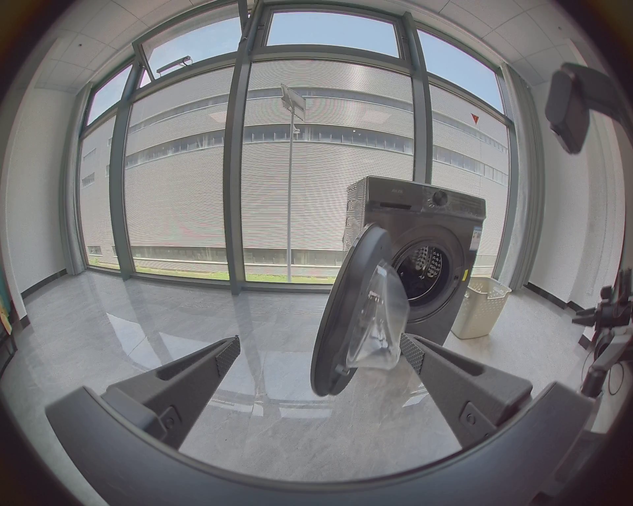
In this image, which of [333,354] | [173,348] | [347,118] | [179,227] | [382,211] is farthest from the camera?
[179,227]

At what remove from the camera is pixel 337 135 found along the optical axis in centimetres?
113.5

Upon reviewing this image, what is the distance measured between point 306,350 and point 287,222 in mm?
916

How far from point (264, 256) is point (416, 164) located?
4.835ft

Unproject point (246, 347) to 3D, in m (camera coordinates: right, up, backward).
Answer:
(-0.371, -0.509, -0.809)

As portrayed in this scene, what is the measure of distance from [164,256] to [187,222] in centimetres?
49.2

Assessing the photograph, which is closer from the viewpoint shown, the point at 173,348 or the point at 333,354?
the point at 333,354

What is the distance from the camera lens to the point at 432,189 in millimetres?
533

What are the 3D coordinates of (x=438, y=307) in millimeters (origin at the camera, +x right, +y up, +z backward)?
(583, -264, -684)

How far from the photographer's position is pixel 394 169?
1216 millimetres

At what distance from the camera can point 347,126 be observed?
111.4 cm

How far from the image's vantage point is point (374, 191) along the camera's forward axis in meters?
0.534

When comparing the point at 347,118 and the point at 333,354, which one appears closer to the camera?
the point at 333,354

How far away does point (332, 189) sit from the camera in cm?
125.6

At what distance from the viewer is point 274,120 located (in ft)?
3.560

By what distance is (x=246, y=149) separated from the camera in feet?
3.762

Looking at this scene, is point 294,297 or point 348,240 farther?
point 294,297

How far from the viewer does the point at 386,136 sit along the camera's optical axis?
1135 mm

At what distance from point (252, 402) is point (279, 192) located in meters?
1.289

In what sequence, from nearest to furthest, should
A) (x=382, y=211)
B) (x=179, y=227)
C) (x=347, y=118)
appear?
(x=382, y=211), (x=347, y=118), (x=179, y=227)

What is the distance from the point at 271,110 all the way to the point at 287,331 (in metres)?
1.584

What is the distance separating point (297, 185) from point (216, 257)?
0.927 m

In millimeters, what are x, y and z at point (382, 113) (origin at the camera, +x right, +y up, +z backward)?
(531, 1114, -1078)
